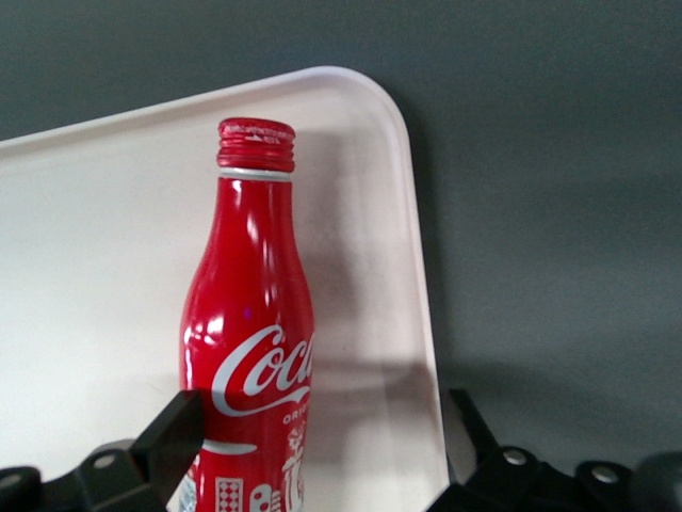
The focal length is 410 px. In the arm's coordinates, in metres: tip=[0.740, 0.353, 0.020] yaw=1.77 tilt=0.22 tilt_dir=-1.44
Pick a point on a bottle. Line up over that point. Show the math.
Bottle: pixel (250, 319)
Spot straight below the gripper: (337, 371)
Offset right in the image ≈ -0.018 m
Offset up in the image ≈ 0.034 m
Image right, in the arm's axes = (cos(yaw), sin(yaw)) = (cos(1.77), sin(1.77)) = (-0.198, 0.980)
Image up, in the arm's axes = (-sin(yaw), cos(yaw)) = (-0.980, -0.198)
Move = offset right * image right + offset up * image up = -0.018 * (-0.198, 0.980) + 0.034 * (-0.980, -0.198) = (-0.030, -0.024) m
Target = tip + move = (0.740, 0.353) + (-0.030, -0.024) = (0.710, 0.329) m
Length of the move = sqrt((-0.030)^2 + (-0.024)^2) = 0.038 m
Lined up to begin with (within 0.02 m)? 0.038 >= 0.02, so no
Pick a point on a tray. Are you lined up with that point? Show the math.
Tray: pixel (96, 267)
Spot straight below the gripper: (337, 371)
Offset right in the image ≈ -0.121 m
Offset up in the image ≈ 0.045 m
Image right, in the arm's axes = (cos(yaw), sin(yaw)) = (cos(1.77), sin(1.77)) = (-0.198, 0.980)
Image up, in the arm's axes = (-sin(yaw), cos(yaw)) = (-0.980, -0.198)
Move = offset right * image right + offset up * image up = -0.121 * (-0.198, 0.980) + 0.045 * (-0.980, -0.198) = (-0.020, -0.127) m
Target = tip + move = (0.740, 0.353) + (-0.020, -0.127) = (0.720, 0.226) m
Length of the move = sqrt((-0.020)^2 + (-0.127)^2) = 0.129 m
Lined up (within 0.02 m)? 0.129 >= 0.02, so no
